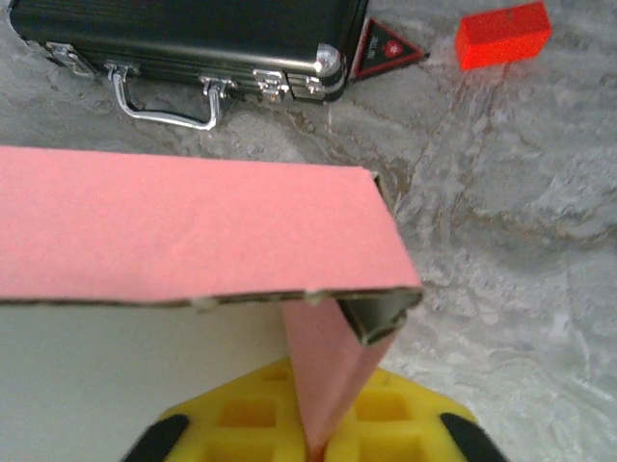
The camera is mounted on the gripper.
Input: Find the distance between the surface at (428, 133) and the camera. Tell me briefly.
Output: It's 30.3 cm away.
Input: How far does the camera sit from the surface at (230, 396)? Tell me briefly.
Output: Somewhere near 7.1 cm.
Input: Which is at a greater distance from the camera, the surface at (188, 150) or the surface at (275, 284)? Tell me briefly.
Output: The surface at (188, 150) sits farther back.
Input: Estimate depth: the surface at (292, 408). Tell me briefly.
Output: About 6.7 cm.
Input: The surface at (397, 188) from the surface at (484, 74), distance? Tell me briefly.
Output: Best guess: 12.1 cm.
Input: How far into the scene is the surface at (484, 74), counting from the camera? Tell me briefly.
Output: Depth: 30.6 cm.
